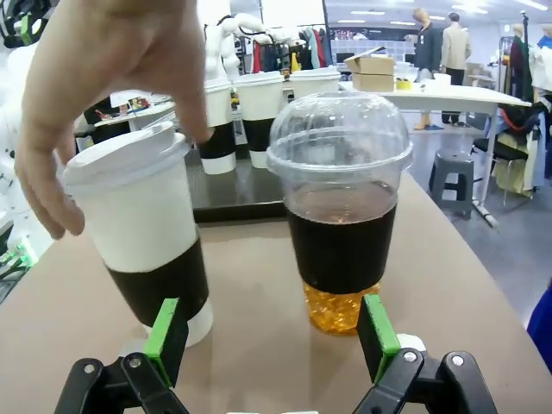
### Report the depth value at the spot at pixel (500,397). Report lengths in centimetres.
15.5 centimetres

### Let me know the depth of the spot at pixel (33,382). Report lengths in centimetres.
19.3 centimetres

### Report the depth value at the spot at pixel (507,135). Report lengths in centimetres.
208.5 centimetres

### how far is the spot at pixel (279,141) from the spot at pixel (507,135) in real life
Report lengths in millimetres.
2811 millimetres

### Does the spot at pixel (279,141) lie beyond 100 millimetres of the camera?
yep

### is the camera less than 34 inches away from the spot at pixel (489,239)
nope

